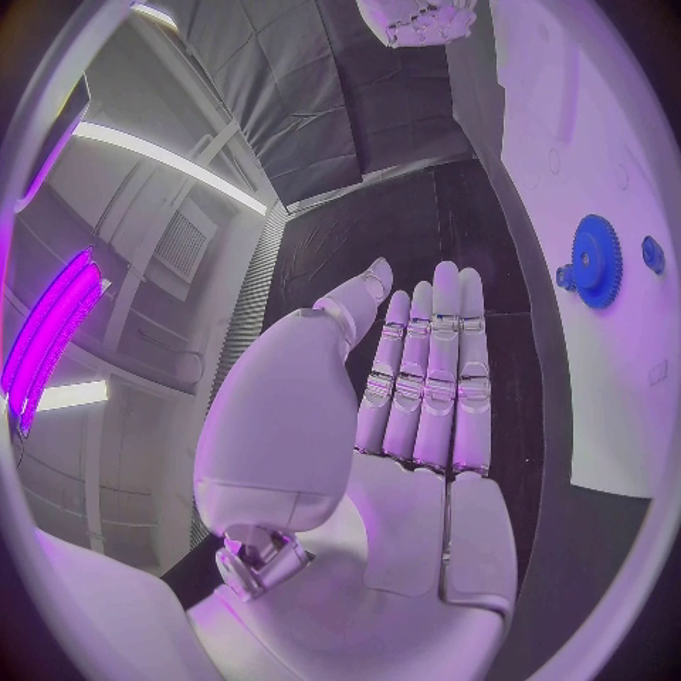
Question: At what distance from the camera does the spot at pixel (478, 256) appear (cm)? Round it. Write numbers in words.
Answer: Sixty-seven centimetres.

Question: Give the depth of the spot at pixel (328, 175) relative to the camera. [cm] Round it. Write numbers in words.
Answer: One hundred fourteen centimetres.

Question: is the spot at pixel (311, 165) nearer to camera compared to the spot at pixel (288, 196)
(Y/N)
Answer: Y.

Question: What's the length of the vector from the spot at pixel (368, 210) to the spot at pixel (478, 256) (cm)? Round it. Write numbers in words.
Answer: Sixty-five centimetres.

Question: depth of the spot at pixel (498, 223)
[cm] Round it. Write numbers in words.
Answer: Sixty-five centimetres.

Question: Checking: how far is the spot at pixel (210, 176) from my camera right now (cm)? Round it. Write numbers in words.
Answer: One hundred fifteen centimetres.

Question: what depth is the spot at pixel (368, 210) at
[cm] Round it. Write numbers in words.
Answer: One hundred three centimetres.

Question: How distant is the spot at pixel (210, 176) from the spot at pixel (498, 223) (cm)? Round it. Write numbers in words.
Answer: One hundred ninety-nine centimetres.

